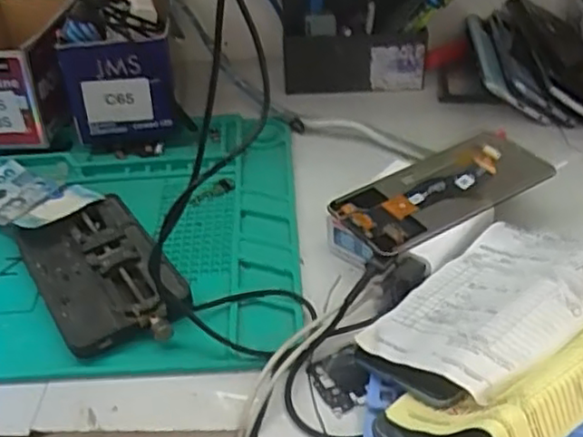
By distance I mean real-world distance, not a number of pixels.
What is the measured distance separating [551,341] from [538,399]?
54mm

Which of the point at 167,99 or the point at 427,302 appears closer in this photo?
the point at 427,302

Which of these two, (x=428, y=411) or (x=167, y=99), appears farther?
(x=167, y=99)

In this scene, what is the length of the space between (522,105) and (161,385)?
39.5cm

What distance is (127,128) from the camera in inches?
24.11

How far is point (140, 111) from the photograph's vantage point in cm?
60.1

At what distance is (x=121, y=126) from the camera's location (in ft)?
2.004

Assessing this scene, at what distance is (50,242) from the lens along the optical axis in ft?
1.693

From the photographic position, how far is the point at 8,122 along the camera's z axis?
60.7cm

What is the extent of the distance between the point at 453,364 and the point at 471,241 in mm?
129

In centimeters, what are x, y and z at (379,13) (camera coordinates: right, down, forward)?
(8.3, -19.5, 64.9)

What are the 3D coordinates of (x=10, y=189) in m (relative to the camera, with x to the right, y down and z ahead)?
(-0.247, -0.025, 0.586)

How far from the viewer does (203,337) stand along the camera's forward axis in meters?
0.447

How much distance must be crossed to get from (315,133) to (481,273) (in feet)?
0.831

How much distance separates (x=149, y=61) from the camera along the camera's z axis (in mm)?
574

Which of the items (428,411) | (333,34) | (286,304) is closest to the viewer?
(428,411)

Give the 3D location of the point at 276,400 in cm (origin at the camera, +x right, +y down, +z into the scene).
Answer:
(-0.9, 10.9, 40.9)

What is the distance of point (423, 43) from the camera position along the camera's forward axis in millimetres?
666

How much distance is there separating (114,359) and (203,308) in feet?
0.219

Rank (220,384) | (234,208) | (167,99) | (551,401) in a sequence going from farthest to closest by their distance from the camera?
(167,99)
(234,208)
(220,384)
(551,401)

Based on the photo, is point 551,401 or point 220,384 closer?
point 551,401

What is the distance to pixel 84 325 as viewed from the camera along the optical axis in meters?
0.450

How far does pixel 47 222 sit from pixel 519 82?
42.1 centimetres
